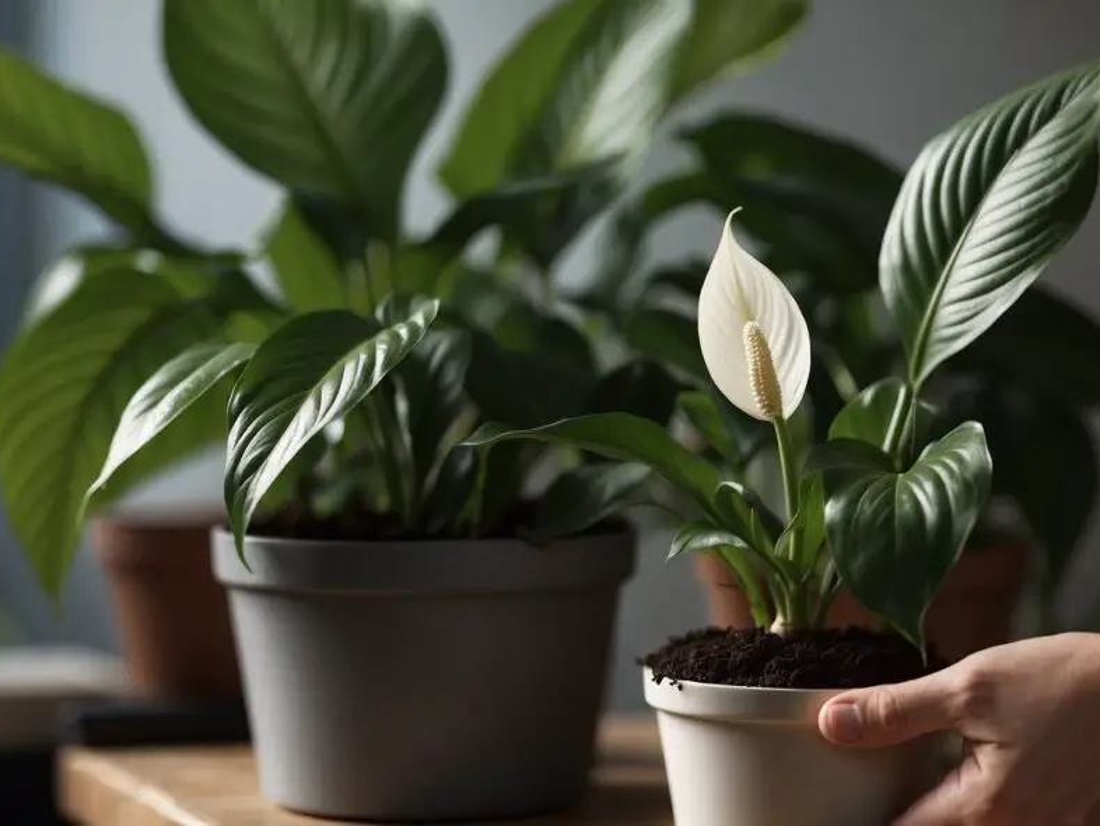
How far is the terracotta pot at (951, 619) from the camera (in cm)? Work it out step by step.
Edge pixels: (706, 608), (1021, 594)
True size ≈ 15.0 cm
Apparent size = √((1021 − 706)² + (608 − 594)²) = 315 px
Focal length ≈ 3570 px
Distance = focal length × true size / apparent size = 3570 × 15.0 / 315 = 170.0 cm
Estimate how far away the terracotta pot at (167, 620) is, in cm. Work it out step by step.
Edge pixels: (150, 523), (188, 700)
True size ≈ 10.5 cm
Apparent size = √((188 − 150)² + (700 − 523)²) = 181 px
Distance = focal length × true size / apparent size = 3570 × 10.5 / 181 = 207.1 cm
